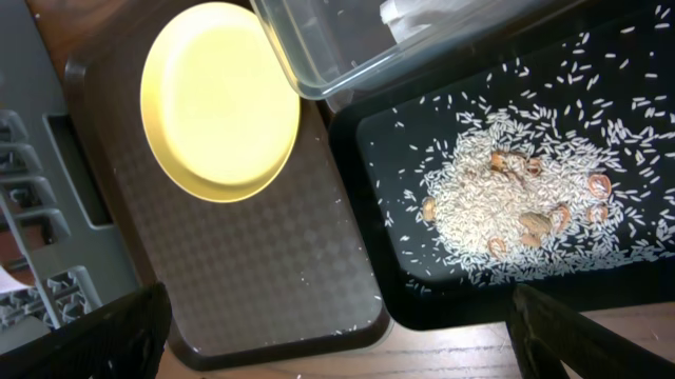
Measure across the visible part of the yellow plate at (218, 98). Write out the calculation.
True span ≈ 18.4 cm
Edge pixels: (171, 21), (260, 191)
Apparent span = √((260 - 171)² + (191 - 21)²) = 192 px
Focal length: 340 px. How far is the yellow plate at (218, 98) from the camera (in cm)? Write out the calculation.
Depth = focal length × true span / apparent span = 340 × 18.4 / 192 = 32.6 cm
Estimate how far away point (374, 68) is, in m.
0.236
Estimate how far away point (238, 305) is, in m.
0.382
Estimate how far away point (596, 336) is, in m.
0.064
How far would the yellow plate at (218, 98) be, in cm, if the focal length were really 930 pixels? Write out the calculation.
Depth = focal length × true span / apparent span = 930 × 18.4 / 192 = 89.1 cm
